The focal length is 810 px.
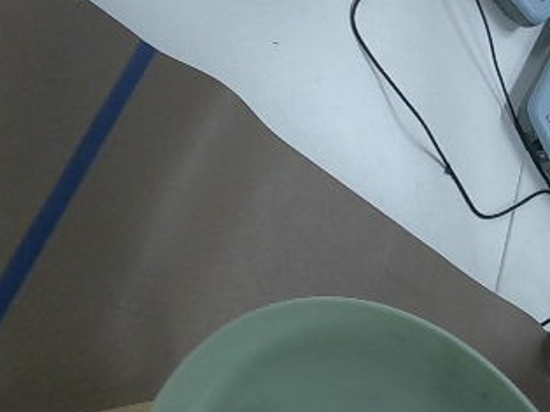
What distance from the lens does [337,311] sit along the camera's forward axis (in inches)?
11.10

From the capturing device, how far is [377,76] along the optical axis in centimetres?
71.7

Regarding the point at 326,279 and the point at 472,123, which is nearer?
the point at 326,279

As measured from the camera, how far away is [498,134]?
0.801 metres

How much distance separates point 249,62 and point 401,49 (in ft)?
0.585

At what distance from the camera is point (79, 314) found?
1.334 feet

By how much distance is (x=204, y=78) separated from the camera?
478 mm

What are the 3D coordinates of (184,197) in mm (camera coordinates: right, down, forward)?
(-49, -5, 453)

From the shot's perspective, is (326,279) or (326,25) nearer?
(326,279)

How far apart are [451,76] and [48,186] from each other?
18.69 inches

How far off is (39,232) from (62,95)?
72 mm

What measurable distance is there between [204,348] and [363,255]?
9.31 inches

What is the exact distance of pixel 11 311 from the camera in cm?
39.0

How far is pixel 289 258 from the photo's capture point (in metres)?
0.481

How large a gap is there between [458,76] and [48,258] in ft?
1.639

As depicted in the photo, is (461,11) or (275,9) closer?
(275,9)

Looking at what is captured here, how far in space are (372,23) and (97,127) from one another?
36.5 centimetres

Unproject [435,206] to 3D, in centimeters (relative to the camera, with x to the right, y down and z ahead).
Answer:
(14.4, 0.0, 72.4)

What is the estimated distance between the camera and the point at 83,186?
16.63 inches

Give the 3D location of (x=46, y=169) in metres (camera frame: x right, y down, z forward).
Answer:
(-0.111, -0.018, 0.413)

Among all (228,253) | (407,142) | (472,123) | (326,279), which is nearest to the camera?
(228,253)

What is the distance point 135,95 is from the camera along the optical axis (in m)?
0.450

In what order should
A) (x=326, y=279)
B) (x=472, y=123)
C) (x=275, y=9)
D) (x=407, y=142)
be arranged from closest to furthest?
(x=326, y=279), (x=275, y=9), (x=407, y=142), (x=472, y=123)
